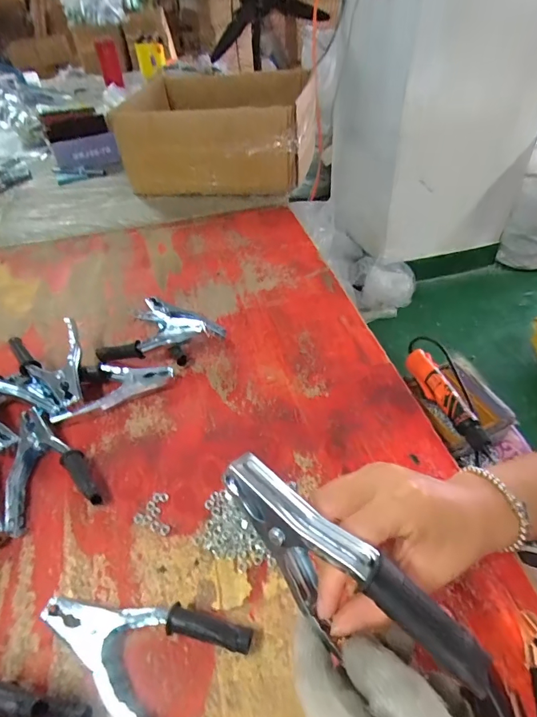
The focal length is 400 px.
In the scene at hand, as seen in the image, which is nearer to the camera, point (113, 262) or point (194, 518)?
point (194, 518)

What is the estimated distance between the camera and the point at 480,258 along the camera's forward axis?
6.910 feet

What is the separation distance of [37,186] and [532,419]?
1.670 meters

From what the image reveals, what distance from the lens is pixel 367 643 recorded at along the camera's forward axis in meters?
0.211

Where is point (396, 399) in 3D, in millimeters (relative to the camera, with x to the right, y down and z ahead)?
(143, 46, 452)

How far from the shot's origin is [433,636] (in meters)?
0.174

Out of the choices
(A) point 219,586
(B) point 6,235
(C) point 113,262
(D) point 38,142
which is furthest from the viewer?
(D) point 38,142

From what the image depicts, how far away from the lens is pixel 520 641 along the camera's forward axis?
0.288 metres

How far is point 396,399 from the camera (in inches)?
17.81

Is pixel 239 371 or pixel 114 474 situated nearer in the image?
pixel 114 474

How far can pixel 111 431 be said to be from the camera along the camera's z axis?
44.2 cm

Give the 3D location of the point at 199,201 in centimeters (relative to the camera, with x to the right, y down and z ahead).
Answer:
(-16.0, -36.4, 93.7)

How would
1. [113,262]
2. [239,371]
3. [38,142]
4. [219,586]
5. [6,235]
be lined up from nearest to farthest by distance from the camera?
[219,586] < [239,371] < [113,262] < [6,235] < [38,142]

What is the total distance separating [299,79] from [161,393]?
88.7 centimetres

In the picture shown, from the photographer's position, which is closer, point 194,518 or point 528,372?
point 194,518

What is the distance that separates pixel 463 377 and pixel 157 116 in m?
0.813

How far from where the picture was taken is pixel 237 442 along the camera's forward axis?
0.432 metres

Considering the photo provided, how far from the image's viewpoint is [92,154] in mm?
1089

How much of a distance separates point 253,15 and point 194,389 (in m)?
2.050

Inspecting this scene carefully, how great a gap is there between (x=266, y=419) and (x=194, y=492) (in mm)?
108

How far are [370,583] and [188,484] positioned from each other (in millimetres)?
248

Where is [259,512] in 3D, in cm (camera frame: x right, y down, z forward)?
(-0.5, 8.3, 21.9)

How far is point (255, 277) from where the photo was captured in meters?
0.653
